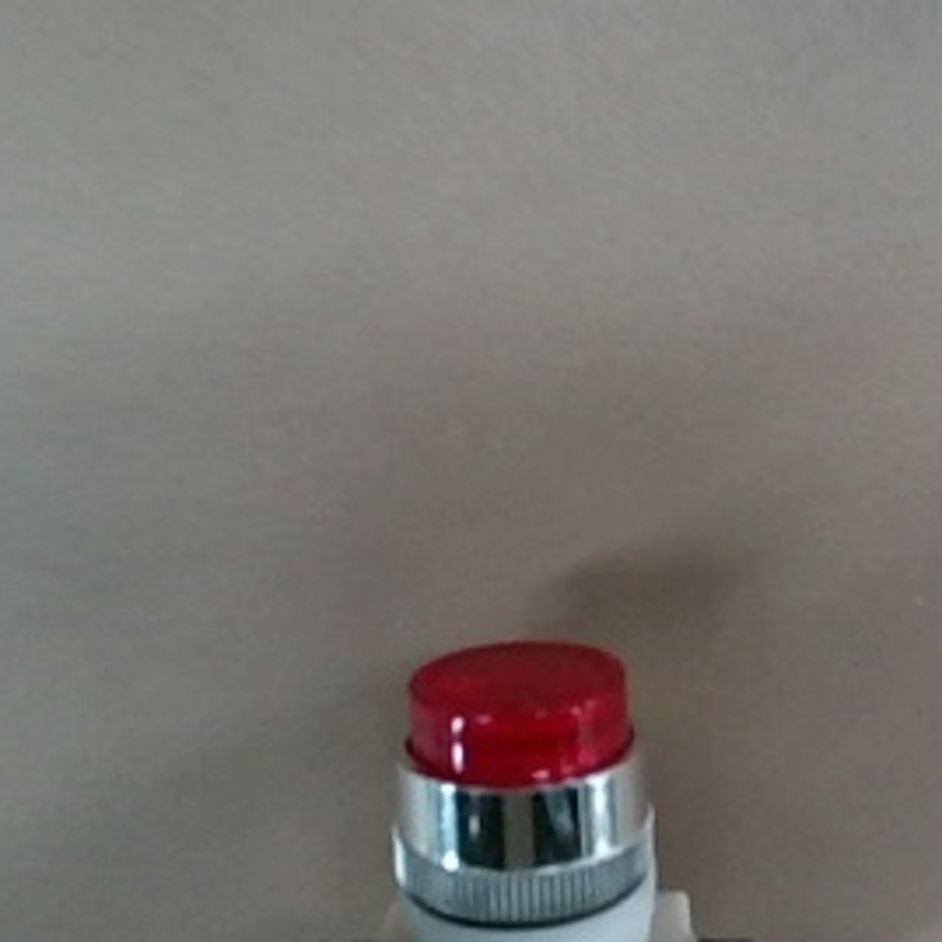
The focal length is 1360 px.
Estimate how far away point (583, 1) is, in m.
0.145
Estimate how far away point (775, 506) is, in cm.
16.1
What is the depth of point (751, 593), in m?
0.163
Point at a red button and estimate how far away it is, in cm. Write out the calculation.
Position in the image: (527, 712)
Endpoints: (411, 716), (628, 716)
Size in pixels = 628 − 411 = 217 px
Physical size ≈ 2.2 cm
Distance from the camera = focal length × physical size ÷ size in pixels = 1360 × 2.2 ÷ 217 = 13.8 cm
